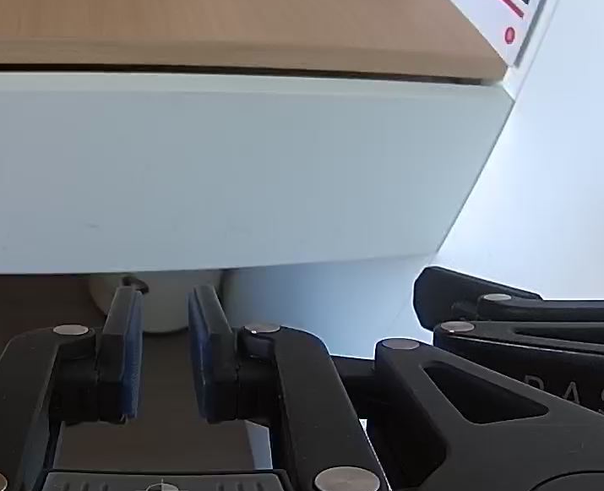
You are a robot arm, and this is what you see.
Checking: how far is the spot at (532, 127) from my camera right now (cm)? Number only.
41.3

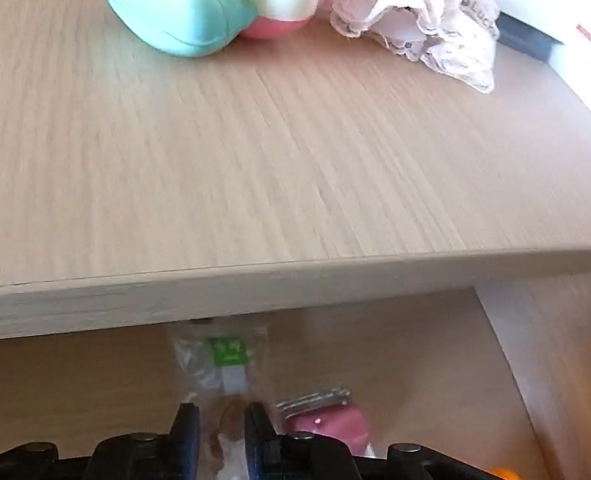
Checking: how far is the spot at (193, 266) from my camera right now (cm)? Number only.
13.2

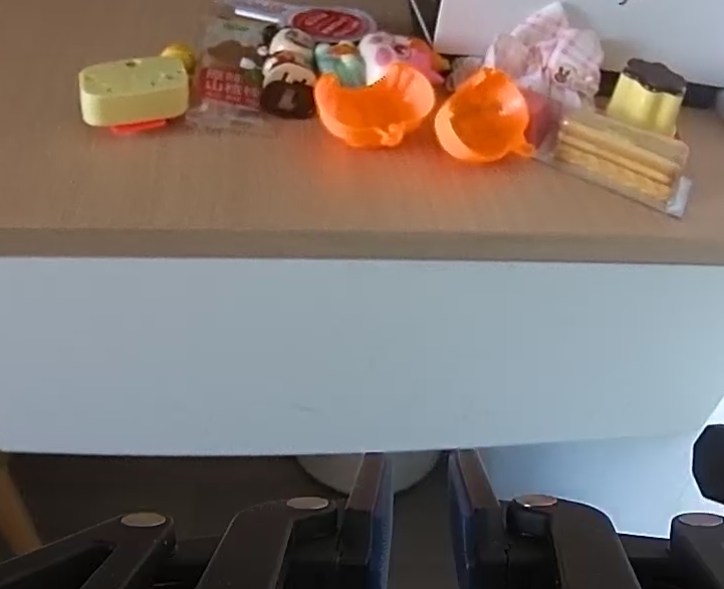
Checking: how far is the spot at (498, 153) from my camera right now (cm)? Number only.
36.6

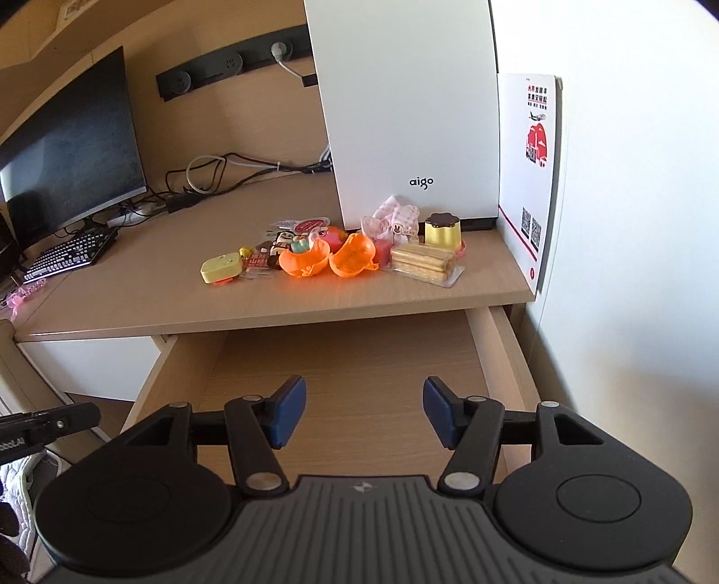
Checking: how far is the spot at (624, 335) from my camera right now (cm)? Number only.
16.9

